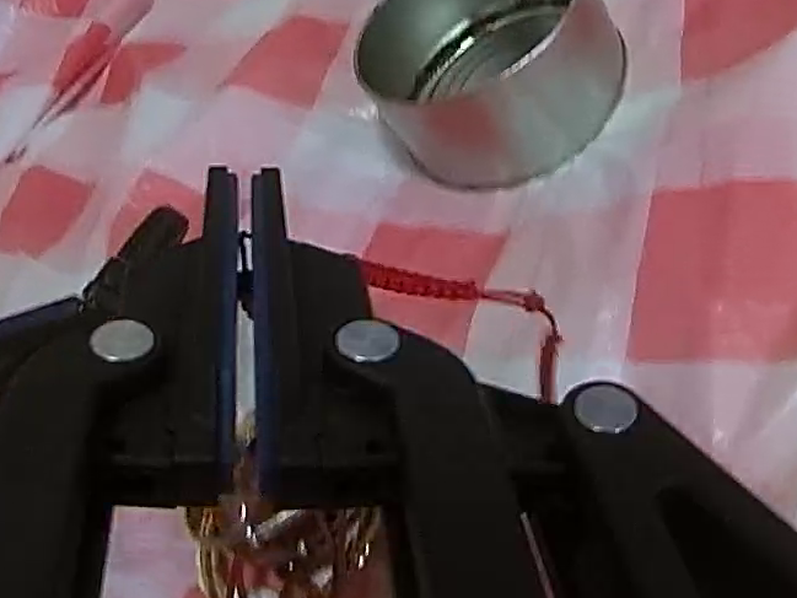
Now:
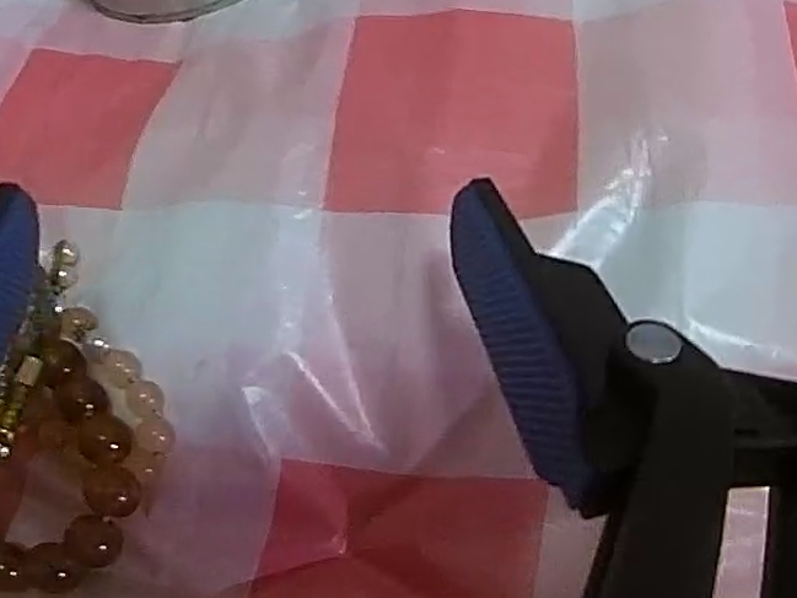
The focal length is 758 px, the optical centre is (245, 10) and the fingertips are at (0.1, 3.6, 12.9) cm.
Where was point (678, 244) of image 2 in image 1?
out of view
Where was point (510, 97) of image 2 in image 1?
[775, 255]
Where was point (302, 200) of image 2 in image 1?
[611, 354]
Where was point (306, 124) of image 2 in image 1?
[614, 290]
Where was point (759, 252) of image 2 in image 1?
out of view
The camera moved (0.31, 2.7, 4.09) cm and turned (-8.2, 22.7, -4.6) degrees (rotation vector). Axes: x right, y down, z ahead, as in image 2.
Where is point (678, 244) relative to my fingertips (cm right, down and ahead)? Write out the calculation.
In image 1: out of view, so can't triangulate
Depth ≈ 12.9 cm
Right of the camera ≈ 8.7 cm
Down from the camera ≈ 4.7 cm
Offset = (right, down, depth) − fingertips = (8.7, 4.7, 12.9) − (0.1, 3.6, 12.9) = (8.6, 1.1, 0.0) cm
Between the fingers? no
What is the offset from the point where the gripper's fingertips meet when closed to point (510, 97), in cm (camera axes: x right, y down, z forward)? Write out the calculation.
In image 1: (775, 255)
Lens distortion: too large to triangulate
Depth ≈ 16.5 cm
Right of the camera ≈ 6.0 cm
Down from the camera ≈ 2.0 cm
Offset = (right, down, depth) − fingertips = (6.0, 2.0, 16.5) − (0.1, 3.6, 12.9) = (5.9, -1.6, 3.6) cm
Between the fingers? no
